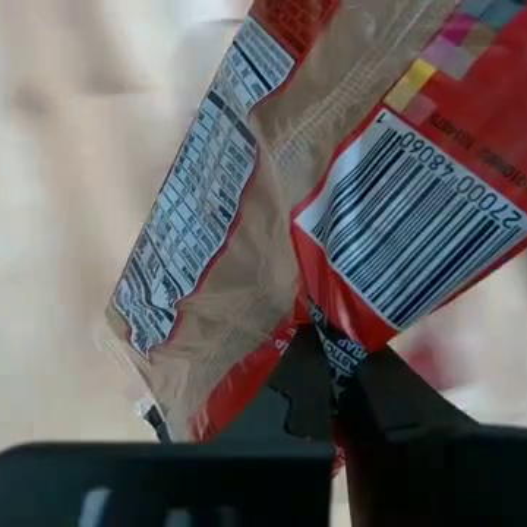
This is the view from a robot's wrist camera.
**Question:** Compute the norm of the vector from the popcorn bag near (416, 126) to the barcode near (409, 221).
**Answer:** 0.017 m

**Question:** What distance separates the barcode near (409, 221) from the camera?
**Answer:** 0.085 m

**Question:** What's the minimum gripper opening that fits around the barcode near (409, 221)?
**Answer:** 0.034 m

